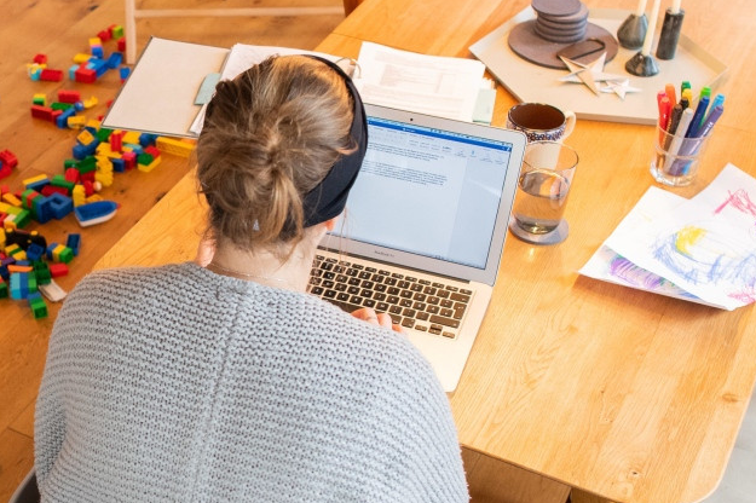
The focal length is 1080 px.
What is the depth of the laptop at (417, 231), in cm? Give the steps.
Edges: (524, 136), (444, 387)
Actual size ≈ 36.1 cm
Size in pixels = √((524 − 444)² + (387 − 136)²) = 263 px
Depth = focal length × actual size / size in pixels = 1080 × 36.1 / 263 = 148.2 cm
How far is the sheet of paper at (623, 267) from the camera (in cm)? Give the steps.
Edges: (579, 270), (707, 305)
Actual size ≈ 18.8 cm
Size in pixels = √((707 − 579)² + (305 − 270)²) = 133 px
Depth = focal length × actual size / size in pixels = 1080 × 18.8 / 133 = 152.7 cm
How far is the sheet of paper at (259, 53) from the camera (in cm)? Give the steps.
Edges: (188, 129), (349, 62)
Actual size ≈ 32.0 cm
Size in pixels = √((349 − 188)² + (129 − 62)²) = 174 px
Depth = focal length × actual size / size in pixels = 1080 × 32.0 / 174 = 198.6 cm
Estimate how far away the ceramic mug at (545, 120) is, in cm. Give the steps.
Edges: (505, 123), (576, 123)
Actual size ≈ 10.9 cm
Size in pixels = 576 − 505 = 71 px
Depth = focal length × actual size / size in pixels = 1080 × 10.9 / 71 = 165.8 cm
